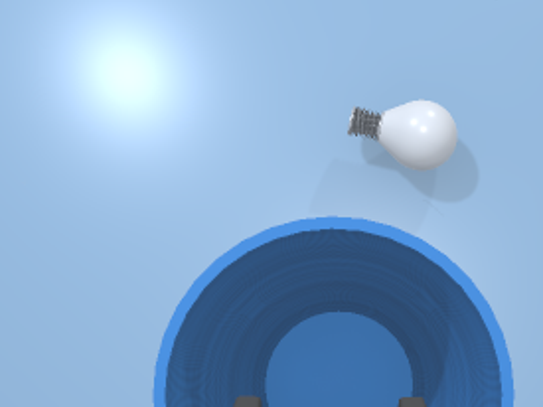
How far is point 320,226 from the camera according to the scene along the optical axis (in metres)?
0.160

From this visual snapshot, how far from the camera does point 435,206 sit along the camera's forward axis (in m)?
0.254

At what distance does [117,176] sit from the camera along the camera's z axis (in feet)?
0.893

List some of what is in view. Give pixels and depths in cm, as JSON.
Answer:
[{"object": "bulb", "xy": [409, 133], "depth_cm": 23.6}, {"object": "cup", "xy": [334, 382], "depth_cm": 23.9}]

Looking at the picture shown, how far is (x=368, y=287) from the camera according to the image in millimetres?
205
